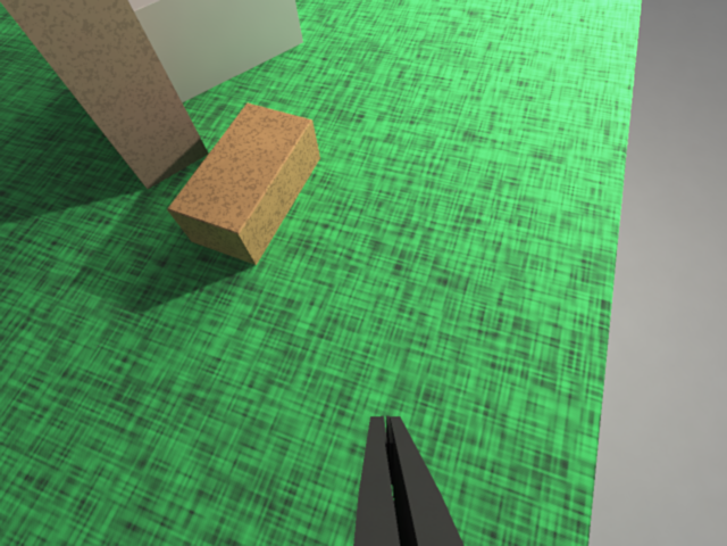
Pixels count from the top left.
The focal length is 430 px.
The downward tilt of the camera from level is 62 deg.
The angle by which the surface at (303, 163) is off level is 90 deg.
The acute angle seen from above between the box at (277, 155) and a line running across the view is 67 deg.
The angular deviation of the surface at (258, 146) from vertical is 90 deg.
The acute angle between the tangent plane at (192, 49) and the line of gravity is 0 deg.
